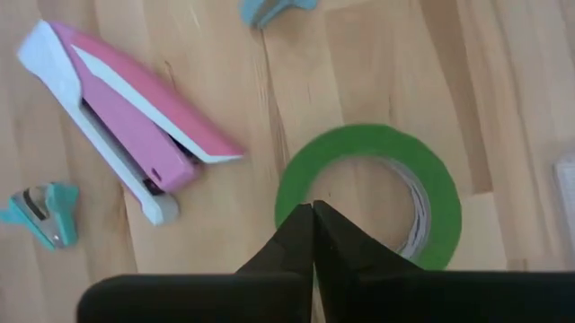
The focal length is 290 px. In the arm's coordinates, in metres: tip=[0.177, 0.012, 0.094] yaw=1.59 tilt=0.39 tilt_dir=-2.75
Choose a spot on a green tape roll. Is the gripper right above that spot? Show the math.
Green tape roll: at (368, 194)
Where the gripper would land: (321, 188)
Gap right in the image ~ 0.035 m
Gap up in the image ~ -0.005 m
Image right, in the arm's axes = (cos(yaw), sin(yaw)) = (cos(1.59), sin(1.59)) = (-0.019, 1.000)
Image up, in the arm's axes = (-sin(yaw), cos(yaw)) = (-1.000, -0.019)
Move = gap right * image right + gap up * image up = 0.035 * (-0.019, 1.000) + (-0.005) * (-1.000, -0.019) = (0.004, 0.035) m
Target = tip + move = (0.177, 0.012) + (0.004, 0.035) = (0.181, 0.047) m
Distance to move = sqrt(0.004**2 + 0.035**2) = 0.035 m
Lined up (within 0.02 m)? 0.035 >= 0.02, so no
